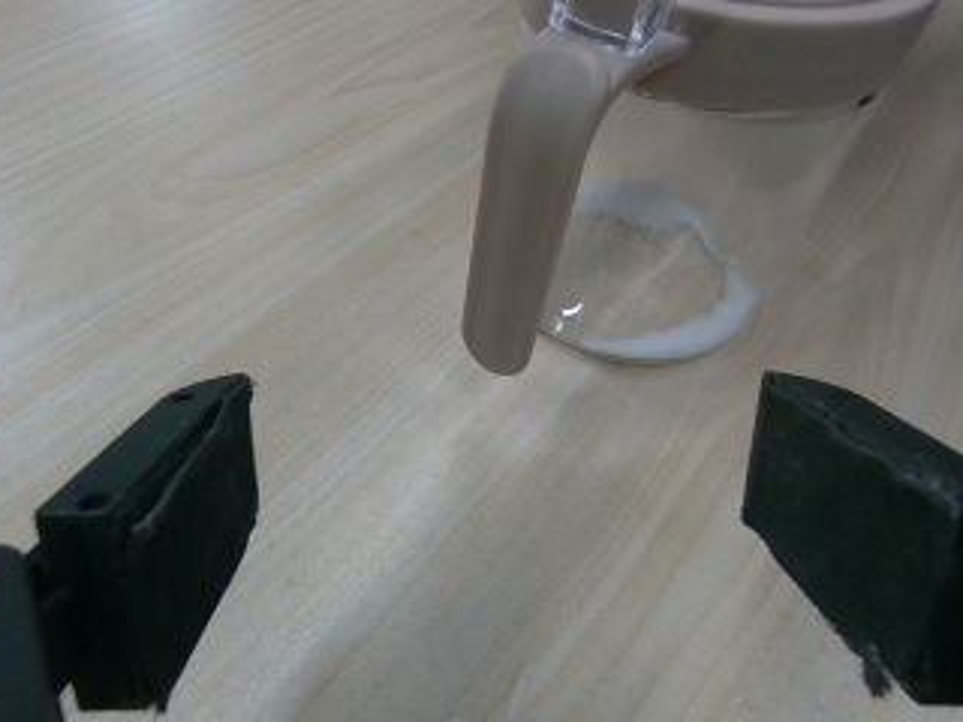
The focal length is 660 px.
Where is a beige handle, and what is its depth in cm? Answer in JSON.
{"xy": [570, 76], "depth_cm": 10.3}
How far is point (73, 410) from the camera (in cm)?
16.3
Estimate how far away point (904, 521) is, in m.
0.068
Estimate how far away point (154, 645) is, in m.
0.066
